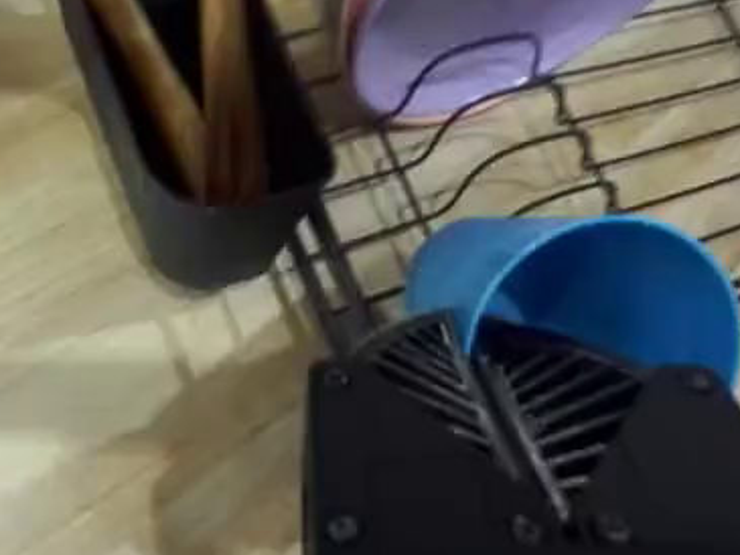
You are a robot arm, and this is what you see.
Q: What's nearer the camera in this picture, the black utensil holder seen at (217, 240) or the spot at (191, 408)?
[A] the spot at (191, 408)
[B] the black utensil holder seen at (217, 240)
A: [B]
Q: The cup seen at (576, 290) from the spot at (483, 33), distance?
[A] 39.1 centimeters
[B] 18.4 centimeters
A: [B]
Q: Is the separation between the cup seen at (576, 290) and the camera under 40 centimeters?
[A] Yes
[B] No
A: [A]
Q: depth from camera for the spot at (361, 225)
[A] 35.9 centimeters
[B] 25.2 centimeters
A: [A]
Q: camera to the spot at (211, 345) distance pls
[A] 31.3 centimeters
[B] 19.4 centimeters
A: [A]
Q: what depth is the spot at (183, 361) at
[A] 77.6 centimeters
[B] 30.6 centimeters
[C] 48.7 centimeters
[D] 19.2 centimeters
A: [B]
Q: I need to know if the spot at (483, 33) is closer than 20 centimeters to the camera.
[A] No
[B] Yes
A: [A]
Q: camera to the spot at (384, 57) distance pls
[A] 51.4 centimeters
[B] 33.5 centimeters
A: [B]
